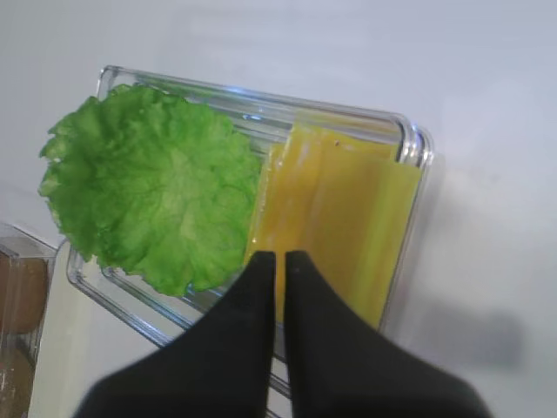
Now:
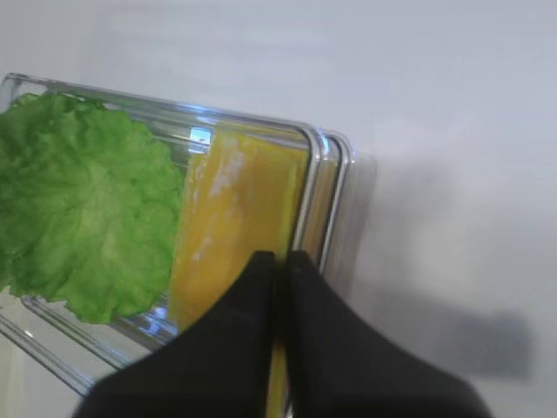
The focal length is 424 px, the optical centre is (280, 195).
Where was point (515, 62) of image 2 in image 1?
out of view
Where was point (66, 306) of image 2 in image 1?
[143, 278]
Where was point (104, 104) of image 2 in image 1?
[186, 98]
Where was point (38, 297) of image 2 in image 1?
[117, 270]
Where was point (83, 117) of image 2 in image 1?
[168, 108]
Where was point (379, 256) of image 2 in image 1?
[444, 246]
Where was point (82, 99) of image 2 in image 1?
[166, 93]
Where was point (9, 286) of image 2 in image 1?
[96, 257]
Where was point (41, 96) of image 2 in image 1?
[133, 87]
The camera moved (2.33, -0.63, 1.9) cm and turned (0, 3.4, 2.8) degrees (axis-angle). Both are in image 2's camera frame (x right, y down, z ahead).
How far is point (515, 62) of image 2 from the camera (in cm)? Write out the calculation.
In image 1: out of view, so can't triangulate
Depth by eye ≈ 16.5 cm
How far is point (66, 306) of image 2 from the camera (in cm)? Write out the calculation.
In image 1: (143, 278)
Lens distortion: small
With the camera's turn undone = (143, 278) rotated by (0, -3.4, -2.8) degrees = (119, 287)
Shift in x = 119 - 66 = 53 px
Pixels from centre = 119 - 280 = -161 px
Depth = (focal length · move right - pixels from centre · move ahead) / shift = (424 · 2.33 - (-161) · 1.9) / 53 = (987.92 - (-305.9)) / 53 = 1293.82 / 53 = 24.4 cm
